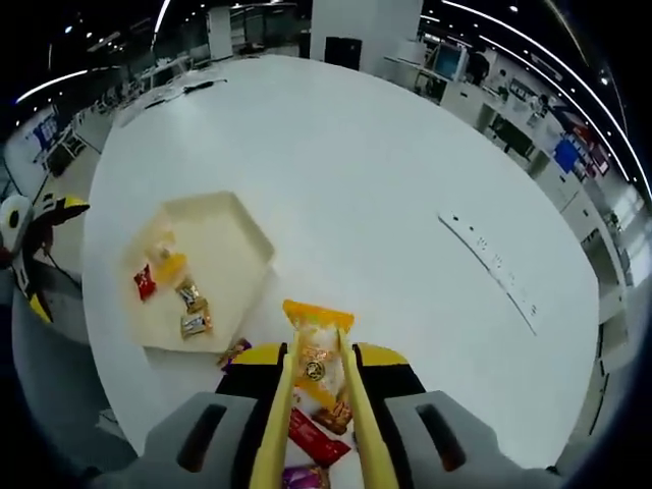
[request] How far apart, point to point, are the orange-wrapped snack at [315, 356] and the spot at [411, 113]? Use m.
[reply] 0.696 m
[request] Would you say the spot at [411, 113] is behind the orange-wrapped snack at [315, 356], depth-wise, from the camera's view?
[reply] yes
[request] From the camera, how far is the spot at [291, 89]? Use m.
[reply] 0.566 m
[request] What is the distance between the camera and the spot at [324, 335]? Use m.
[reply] 0.129 m
